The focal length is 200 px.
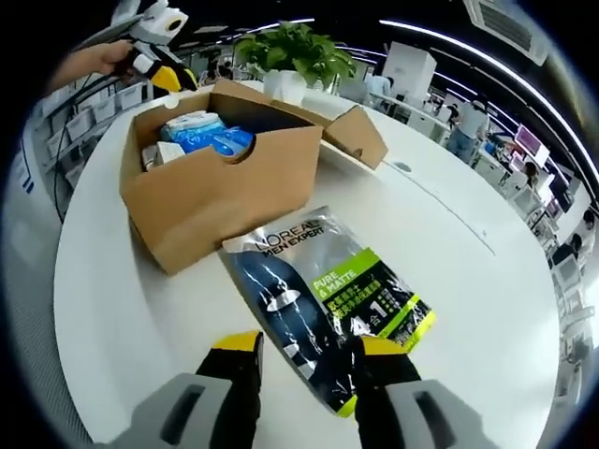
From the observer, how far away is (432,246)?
8.11 inches

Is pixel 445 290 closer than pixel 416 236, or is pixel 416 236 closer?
pixel 445 290

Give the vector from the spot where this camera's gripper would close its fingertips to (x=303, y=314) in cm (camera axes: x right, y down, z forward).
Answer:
(-1.4, -0.4, 0.4)

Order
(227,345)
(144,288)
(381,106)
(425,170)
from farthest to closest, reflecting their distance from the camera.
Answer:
(381,106)
(425,170)
(144,288)
(227,345)

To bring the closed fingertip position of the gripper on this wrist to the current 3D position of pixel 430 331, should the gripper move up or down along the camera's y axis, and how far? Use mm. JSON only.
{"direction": "down", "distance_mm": 24}

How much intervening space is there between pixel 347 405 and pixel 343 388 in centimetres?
1.3

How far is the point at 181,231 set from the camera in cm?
11.3

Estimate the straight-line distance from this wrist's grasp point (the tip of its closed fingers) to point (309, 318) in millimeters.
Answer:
11

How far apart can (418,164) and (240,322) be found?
0.467 metres

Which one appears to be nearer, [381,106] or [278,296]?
[278,296]

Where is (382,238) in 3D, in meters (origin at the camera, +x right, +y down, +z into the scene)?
(0.078, -0.004, 0.198)

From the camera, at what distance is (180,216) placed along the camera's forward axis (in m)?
0.106

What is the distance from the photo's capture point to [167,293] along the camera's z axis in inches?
4.82

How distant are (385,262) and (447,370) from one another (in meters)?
0.124

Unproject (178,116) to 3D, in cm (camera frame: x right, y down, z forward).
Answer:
(-23.1, -22.3, 24.0)

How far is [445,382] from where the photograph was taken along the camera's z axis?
10.5 centimetres

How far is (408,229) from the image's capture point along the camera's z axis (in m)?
0.217

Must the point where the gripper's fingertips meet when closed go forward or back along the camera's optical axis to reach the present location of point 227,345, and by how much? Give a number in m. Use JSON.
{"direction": "back", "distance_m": 0.043}

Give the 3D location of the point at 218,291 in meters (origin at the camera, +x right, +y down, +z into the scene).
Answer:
(-0.067, 0.037, 0.134)

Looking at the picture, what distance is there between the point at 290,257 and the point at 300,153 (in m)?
0.085

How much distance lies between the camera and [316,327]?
127 millimetres

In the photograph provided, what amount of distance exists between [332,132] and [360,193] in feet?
0.365

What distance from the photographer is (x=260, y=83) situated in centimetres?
103.5

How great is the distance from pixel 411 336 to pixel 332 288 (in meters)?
0.078

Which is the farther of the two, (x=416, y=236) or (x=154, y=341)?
(x=416, y=236)

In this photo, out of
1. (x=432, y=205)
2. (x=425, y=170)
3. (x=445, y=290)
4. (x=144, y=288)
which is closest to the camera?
(x=144, y=288)

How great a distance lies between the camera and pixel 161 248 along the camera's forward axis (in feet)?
0.353
